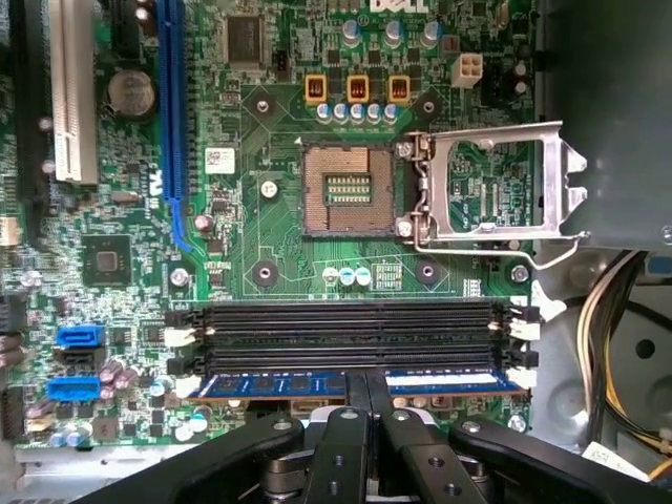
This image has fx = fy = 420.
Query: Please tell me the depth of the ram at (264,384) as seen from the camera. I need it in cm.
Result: About 18.0 cm
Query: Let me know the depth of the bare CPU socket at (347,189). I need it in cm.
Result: About 18.9 cm
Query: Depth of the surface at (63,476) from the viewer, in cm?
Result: About 20.0 cm
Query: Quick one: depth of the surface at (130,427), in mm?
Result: About 192 mm
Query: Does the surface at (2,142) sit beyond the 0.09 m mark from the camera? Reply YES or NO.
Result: YES
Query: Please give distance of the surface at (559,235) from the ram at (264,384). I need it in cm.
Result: About 13.9 cm
